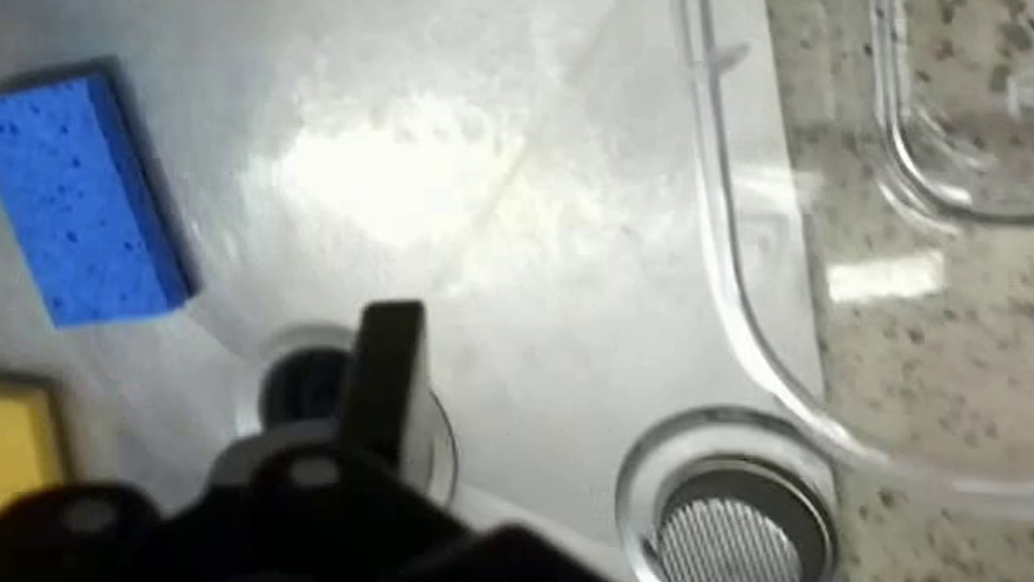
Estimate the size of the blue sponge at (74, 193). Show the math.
True size: about 11.1 cm
Edges: (34, 86), (121, 319)
Apparent size = sqrt((121 - 34)^2 + (319 - 86)^2) = 249 px
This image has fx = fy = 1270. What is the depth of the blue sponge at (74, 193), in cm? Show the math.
Depth = focal length * true size / apparent size = 1270 * 11.1 / 249 = 56.6 cm
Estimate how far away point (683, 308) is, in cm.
49.2
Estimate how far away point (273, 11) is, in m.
0.51
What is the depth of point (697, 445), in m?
0.51
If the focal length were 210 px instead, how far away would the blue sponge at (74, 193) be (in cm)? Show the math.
Depth = focal length * true size / apparent size = 210 * 11.1 / 249 = 9.4 cm
